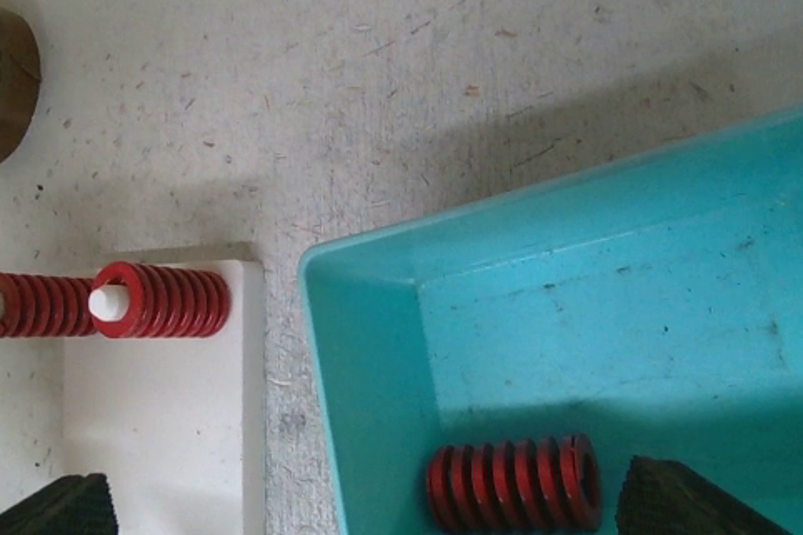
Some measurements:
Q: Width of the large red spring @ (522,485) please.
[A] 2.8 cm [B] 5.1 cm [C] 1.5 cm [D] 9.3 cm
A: A
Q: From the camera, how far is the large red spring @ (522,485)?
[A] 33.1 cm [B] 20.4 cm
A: B
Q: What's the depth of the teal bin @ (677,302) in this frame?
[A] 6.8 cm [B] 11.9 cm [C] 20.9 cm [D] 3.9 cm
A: C
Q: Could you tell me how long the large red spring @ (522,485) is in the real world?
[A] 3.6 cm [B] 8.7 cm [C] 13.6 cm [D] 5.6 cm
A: D
